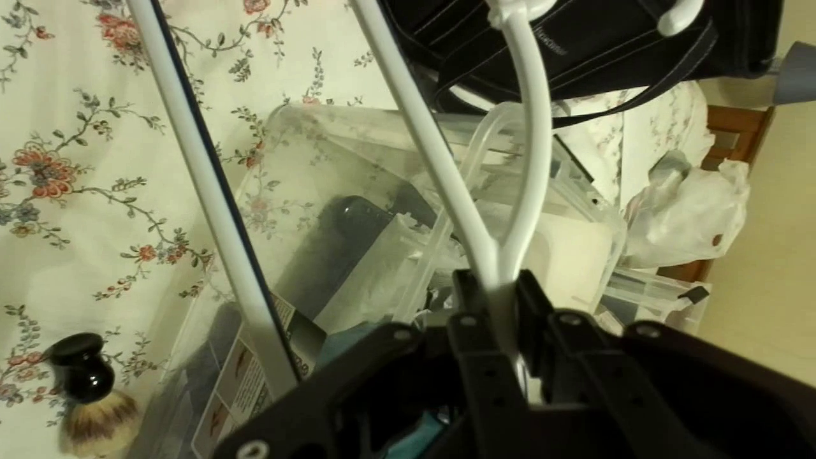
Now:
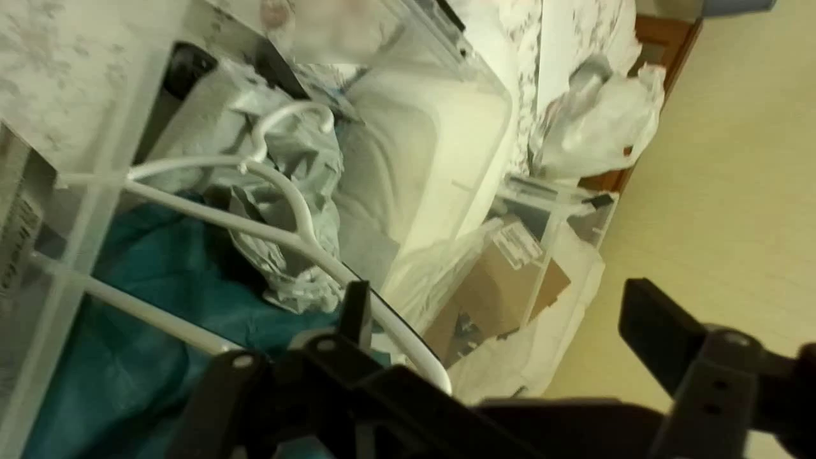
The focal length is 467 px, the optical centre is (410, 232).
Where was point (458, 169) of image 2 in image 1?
[571, 282]
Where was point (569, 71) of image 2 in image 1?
[648, 168]
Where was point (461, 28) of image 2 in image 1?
[591, 179]
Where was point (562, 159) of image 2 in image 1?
[648, 250]
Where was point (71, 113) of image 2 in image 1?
[271, 257]
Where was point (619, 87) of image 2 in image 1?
[702, 182]
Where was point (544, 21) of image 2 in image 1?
[625, 130]
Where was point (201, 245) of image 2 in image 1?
hidden
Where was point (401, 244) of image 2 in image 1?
hidden
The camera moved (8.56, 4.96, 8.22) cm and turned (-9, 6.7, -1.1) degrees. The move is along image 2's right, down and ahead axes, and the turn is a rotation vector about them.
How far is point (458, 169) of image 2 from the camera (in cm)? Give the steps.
Same point in image 1: (571, 282)
Lens distortion: small
Without the rotation = (571, 282) rotated by (9, -6.7, 1.1) degrees = (511, 210)
Disparity in x = 511 − 458 = 53 px
Pixels from centre = 511 − 410 = 101 px
Depth = (focal length × move right − pixels from centre × move ahead) / disparity = (467 × 8.56 − 101 × 8.22) / 53 = (3997.52 − 830.22) / 53 = 3167.3 / 53 = 59.8 cm
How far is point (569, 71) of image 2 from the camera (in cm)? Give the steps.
Same point in image 1: (648, 168)
Lens distortion: small
Without the rotation = (648, 168) rotated by (9, -6.7, 1.1) degrees = (591, 100)
Disparity in y = 100 − 71 = 29 px
Pixels from centre = 100 − 232 = -132 px
Depth = (focal length × move down − pixels from centre × move ahead) / disparity = (467 × 4.96 − (-132) × 8.22) / 29 = (2316.32 − (-1085.04)) / 29 = 3401.36 / 29 = 117.3 cm
